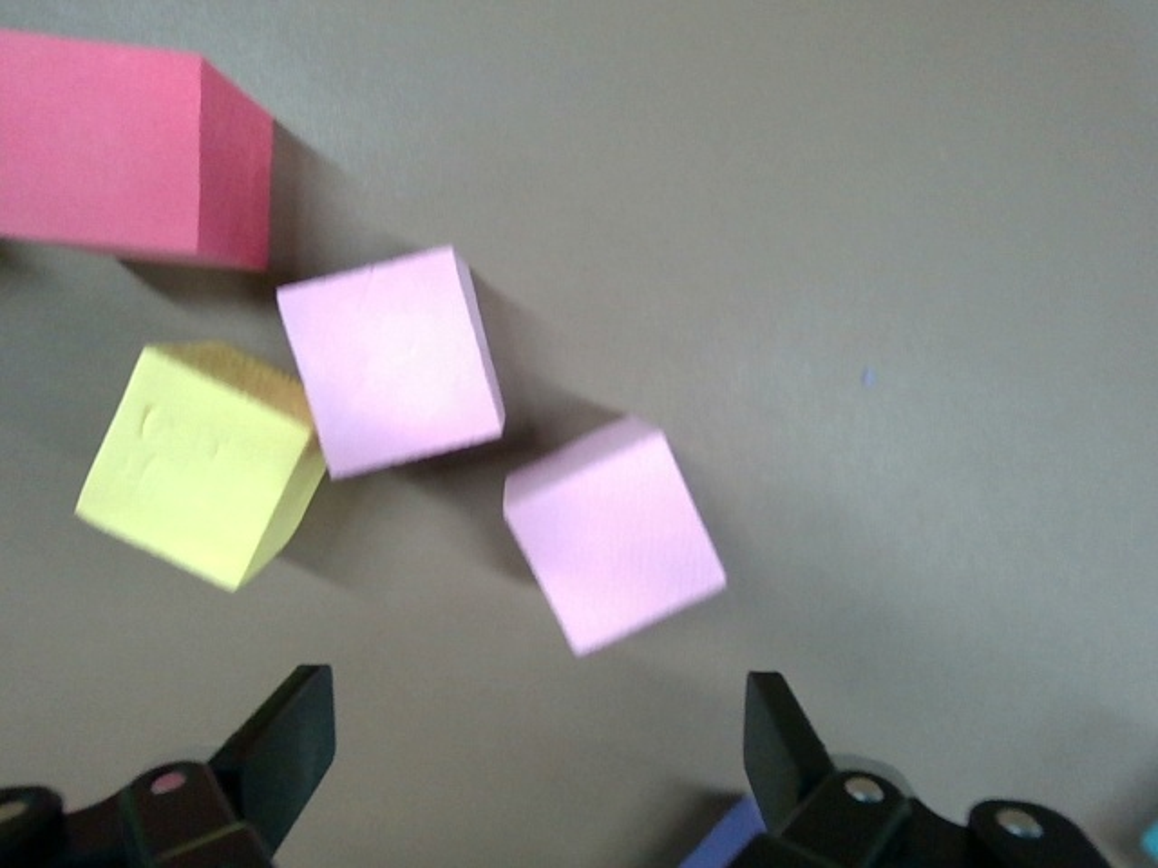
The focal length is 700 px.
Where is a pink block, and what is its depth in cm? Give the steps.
Pixel: (601, 514)
Endpoints: (533, 571), (689, 495)
Apparent span = √((689 - 533)² + (571 - 495)²) = 174 px
Actual span ≈ 5.9 cm
Distance from the camera = focal length × actual span / apparent span = 700 × 5.9 / 174 = 23.7 cm
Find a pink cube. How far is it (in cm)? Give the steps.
Pixel: (388, 342)
Endpoints: (369, 267), (416, 458)
Apparent span = √((416 - 369)² + (458 - 267)²) = 197 px
Actual span ≈ 6.4 cm
Distance from the camera = focal length × actual span / apparent span = 700 × 6.4 / 197 = 22.7 cm
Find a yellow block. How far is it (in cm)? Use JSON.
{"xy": [207, 471], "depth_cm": 23.0}
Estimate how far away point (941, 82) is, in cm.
28.8
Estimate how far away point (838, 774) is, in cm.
11.1
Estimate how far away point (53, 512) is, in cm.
28.5
